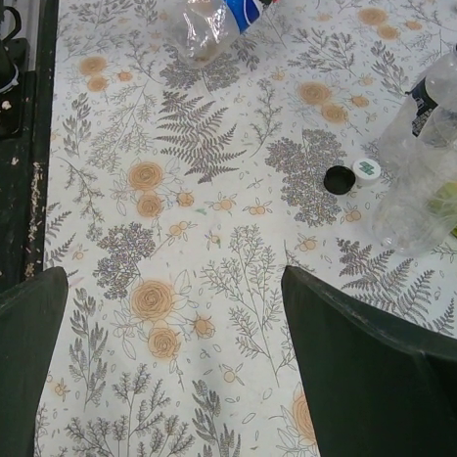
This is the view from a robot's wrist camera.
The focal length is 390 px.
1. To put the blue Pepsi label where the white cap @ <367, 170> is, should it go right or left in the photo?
right
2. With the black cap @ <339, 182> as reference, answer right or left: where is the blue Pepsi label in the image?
left
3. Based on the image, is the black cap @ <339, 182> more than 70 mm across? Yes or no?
No
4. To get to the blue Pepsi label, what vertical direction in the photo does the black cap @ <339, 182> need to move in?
up
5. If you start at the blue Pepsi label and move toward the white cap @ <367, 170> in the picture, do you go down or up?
down
